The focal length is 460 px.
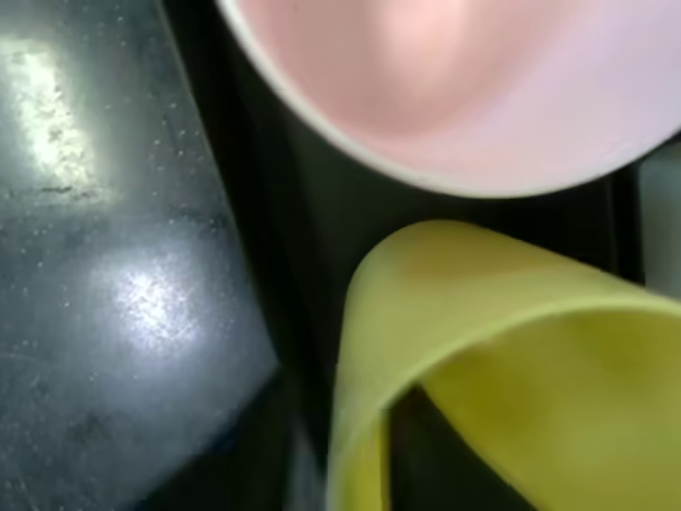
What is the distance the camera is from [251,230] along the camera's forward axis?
142 mm

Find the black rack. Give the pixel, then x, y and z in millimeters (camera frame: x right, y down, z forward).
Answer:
(298, 213), at (-13, -13, 140)

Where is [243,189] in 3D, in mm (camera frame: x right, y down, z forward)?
(-30, -20, 138)

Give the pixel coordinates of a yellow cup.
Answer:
(555,383)

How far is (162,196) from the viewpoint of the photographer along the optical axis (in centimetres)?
13.4

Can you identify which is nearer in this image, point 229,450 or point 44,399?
point 229,450

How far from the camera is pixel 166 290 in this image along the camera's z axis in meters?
0.141

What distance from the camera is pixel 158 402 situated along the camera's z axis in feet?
0.487

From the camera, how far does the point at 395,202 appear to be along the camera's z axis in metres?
0.142

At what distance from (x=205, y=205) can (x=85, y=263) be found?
0.131 feet

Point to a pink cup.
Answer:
[497,85]

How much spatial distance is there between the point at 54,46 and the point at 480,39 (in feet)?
0.377

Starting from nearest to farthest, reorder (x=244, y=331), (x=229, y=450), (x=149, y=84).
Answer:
(x=229, y=450) → (x=149, y=84) → (x=244, y=331)

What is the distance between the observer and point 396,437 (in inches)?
3.16

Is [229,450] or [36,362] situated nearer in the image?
[229,450]

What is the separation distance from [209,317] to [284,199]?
0.148ft

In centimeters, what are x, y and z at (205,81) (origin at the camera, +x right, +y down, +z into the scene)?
(-3.8, -4.9, 12.8)

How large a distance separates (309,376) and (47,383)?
0.273ft

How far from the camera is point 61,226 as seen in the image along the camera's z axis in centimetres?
13.0

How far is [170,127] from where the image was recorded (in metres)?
0.131
